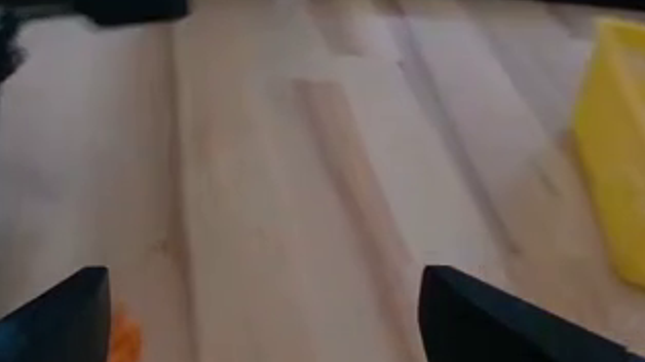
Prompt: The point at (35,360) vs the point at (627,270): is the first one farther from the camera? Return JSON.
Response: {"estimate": false}

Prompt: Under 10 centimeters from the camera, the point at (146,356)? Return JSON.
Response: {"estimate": false}

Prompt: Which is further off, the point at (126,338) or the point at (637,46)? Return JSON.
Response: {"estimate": "point at (637,46)"}

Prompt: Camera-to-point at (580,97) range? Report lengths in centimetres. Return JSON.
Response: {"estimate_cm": 38.9}

